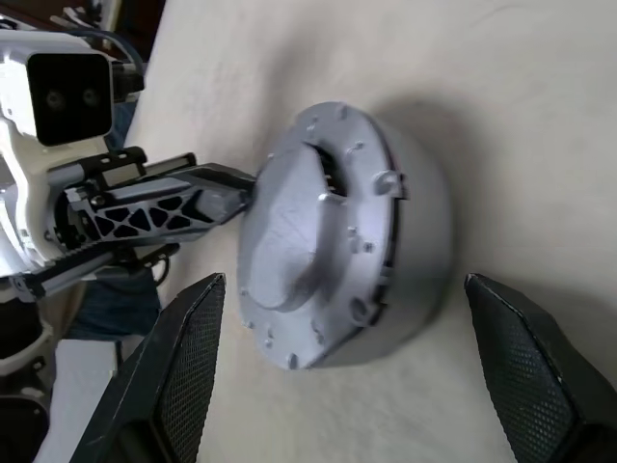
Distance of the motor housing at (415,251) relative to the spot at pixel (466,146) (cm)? approximately 4cm
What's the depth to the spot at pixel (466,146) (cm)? approximately 11cm
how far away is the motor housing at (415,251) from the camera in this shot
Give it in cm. approximately 10cm
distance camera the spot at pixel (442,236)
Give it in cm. approximately 10cm
